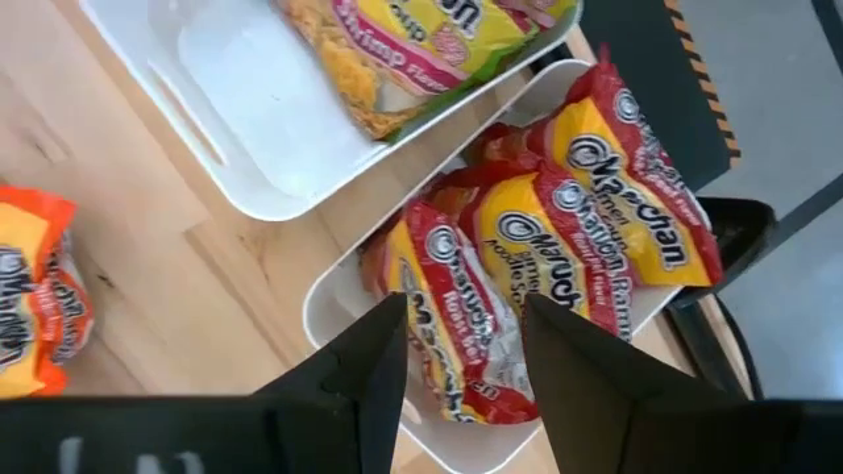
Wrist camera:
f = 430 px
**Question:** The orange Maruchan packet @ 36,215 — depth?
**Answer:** Somewhere near 20.9 centimetres.

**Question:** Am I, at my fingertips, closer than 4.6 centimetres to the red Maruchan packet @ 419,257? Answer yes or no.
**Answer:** No.

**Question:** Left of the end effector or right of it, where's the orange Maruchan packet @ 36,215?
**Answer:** I'm going with left.

